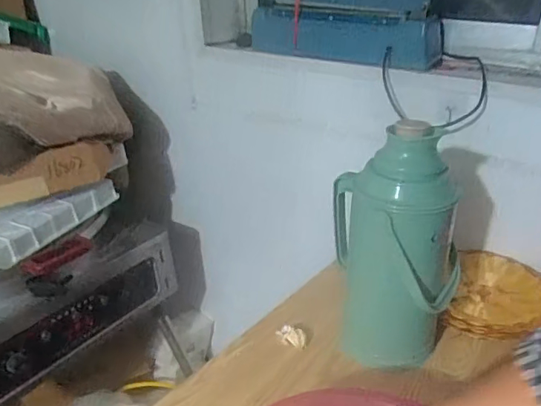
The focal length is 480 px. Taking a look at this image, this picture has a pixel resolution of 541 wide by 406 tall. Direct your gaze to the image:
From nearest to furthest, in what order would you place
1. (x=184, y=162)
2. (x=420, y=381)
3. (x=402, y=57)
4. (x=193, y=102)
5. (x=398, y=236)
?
(x=398, y=236) → (x=420, y=381) → (x=402, y=57) → (x=193, y=102) → (x=184, y=162)

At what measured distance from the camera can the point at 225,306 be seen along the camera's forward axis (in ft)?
5.83

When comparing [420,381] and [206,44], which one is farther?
[206,44]

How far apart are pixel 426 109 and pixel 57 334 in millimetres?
949

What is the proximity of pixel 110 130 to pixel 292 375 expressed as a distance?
31.88 inches

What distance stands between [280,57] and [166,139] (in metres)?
0.55

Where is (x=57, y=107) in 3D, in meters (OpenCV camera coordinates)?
(-0.452, -0.195, 1.106)

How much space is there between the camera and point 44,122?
1071 millimetres

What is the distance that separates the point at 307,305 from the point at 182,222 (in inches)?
31.74

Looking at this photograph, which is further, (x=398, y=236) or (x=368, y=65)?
(x=368, y=65)

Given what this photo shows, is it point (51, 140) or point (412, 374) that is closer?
point (412, 374)

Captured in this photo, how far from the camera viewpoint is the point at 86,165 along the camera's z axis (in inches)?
46.72

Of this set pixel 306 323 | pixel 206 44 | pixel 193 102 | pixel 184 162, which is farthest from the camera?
pixel 184 162

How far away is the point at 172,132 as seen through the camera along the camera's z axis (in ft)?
4.99

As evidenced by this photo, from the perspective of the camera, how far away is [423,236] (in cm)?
64.0

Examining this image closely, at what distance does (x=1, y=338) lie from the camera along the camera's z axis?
1.03 meters

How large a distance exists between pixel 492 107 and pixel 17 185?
100.2cm

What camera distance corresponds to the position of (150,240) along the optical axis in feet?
4.50

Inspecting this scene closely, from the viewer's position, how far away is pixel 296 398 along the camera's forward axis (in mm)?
543

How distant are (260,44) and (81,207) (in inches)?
22.97

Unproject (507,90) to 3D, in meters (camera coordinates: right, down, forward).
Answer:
(0.423, -0.196, 0.845)

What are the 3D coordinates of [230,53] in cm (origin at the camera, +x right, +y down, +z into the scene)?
(-9.2, -36.0, 124.8)

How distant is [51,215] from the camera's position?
44.07 inches
